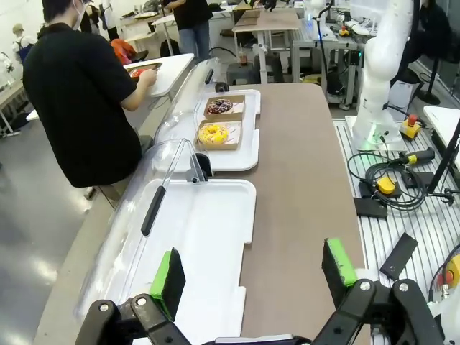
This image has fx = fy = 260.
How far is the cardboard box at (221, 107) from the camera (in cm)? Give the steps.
Physical size ≈ 14.0 cm
Endpoints: (205, 107), (244, 107)
Size in pixels = 244 - 205 = 39 px
Distance = focal length · physical size / size in pixels = 260 · 14.0 / 39 = 93.3 cm
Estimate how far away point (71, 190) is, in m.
2.112
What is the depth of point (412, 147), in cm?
88.9
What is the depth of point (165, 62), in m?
1.494
